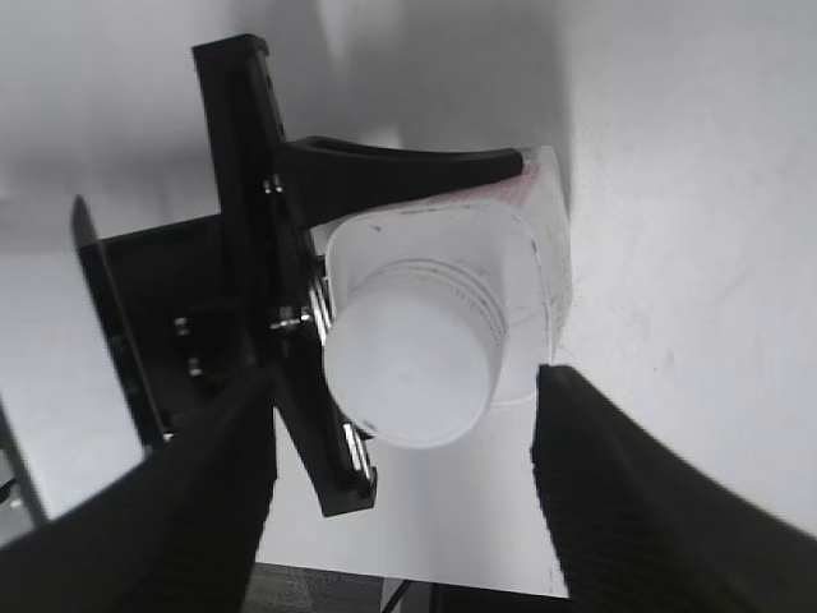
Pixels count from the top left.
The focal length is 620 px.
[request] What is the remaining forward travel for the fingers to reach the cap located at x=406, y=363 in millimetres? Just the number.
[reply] 22
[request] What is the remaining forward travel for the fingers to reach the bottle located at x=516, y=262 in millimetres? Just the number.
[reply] 48
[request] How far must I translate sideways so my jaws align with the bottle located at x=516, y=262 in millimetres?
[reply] 29 to the right
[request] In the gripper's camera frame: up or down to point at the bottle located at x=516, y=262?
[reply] up
